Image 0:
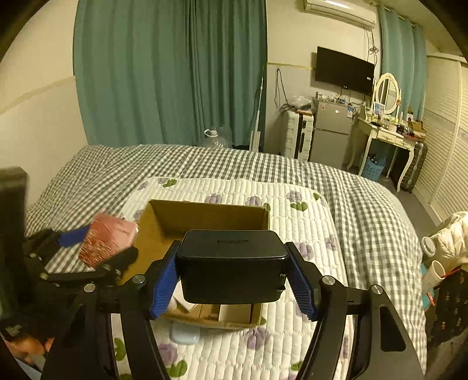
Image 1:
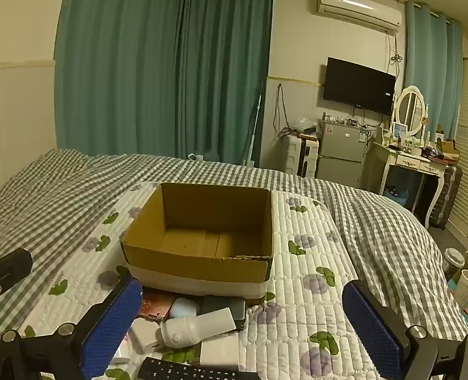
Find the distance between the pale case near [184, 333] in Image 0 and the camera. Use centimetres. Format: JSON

{"estimate_cm": 22.7}

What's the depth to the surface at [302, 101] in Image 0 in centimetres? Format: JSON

{"estimate_cm": 153.5}

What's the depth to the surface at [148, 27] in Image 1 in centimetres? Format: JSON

{"estimate_cm": 153.0}

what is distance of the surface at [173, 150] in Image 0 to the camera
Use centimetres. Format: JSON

{"estimate_cm": 65.3}

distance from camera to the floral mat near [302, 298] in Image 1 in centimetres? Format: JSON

{"estimate_cm": 34.3}

